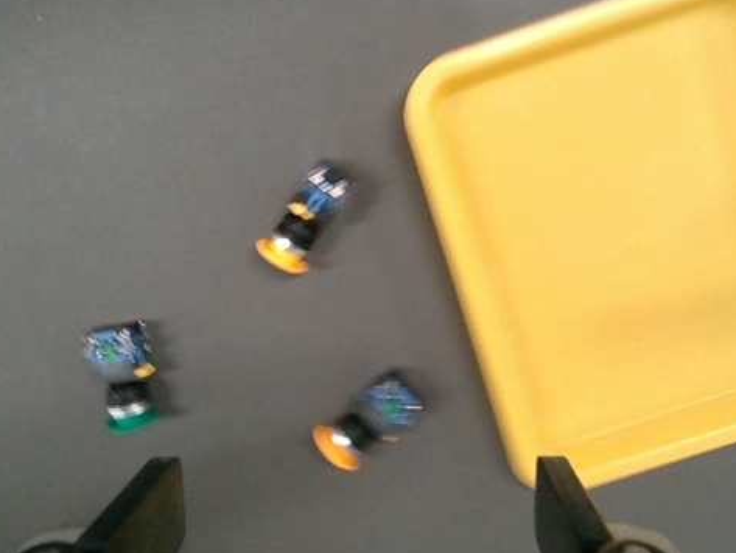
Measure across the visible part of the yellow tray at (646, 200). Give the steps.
Actual span: about 33.5 cm
Edges: (587, 6), (725, 446)
Apparent span = sqrt((725 - 587)^2 + (446 - 6)^2) = 461 px
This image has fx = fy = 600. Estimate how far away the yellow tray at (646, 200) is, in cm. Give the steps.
Distance = focal length * actual span / apparent span = 600 * 33.5 / 461 = 43.6 cm
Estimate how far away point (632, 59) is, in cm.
42.2
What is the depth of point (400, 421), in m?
0.443
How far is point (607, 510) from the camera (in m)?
0.494
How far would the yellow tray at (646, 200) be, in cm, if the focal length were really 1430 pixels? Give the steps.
Distance = focal length * actual span / apparent span = 1430 * 33.5 / 461 = 103.9 cm
